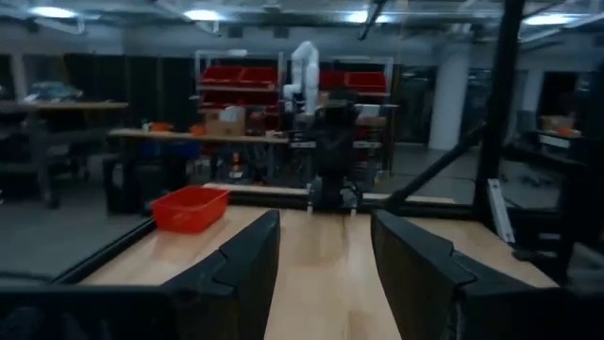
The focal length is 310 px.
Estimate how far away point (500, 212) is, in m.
0.671
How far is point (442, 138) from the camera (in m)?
4.737
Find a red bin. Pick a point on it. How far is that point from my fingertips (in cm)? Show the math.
Where the fingertips would meet: at (332, 226), depth: about 11.0 cm
Red bin: at (185, 215), depth: about 59.9 cm
Forward = object depth - fingertip depth = 59.9 - 11.0 = 48.9 cm
Right of the fingertips: about -24.4 cm
Down from the fingertips: about 6.5 cm
Straight-line distance = sqrt(forward^2 + right^2 + down^2) = sqrt(48.9^2 + (-24.4)^2 + 6.5^2) = 55.0 cm
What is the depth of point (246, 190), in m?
0.907
